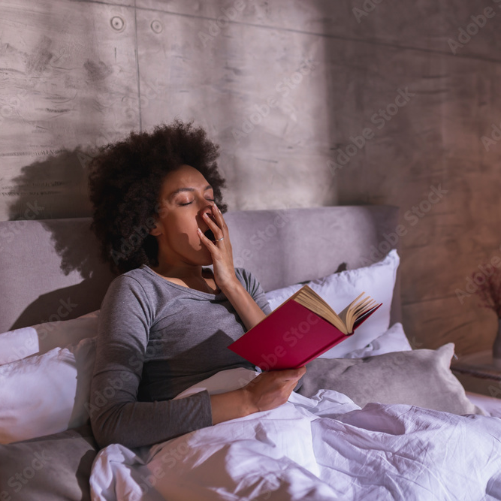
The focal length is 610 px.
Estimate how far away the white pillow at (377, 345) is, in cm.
204.1
